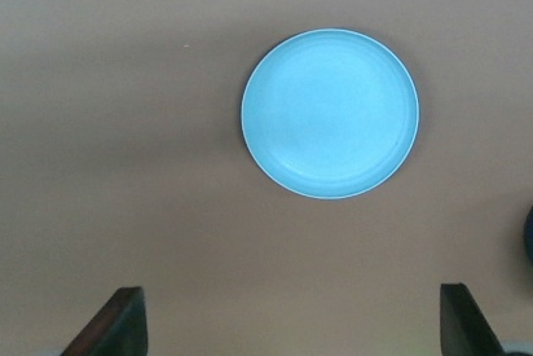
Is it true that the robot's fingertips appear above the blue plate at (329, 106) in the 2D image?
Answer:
no
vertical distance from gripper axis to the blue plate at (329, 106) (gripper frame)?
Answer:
up: 0.6 in
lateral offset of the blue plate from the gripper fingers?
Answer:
right: 0.6 in
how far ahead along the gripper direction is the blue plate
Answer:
16.4 in
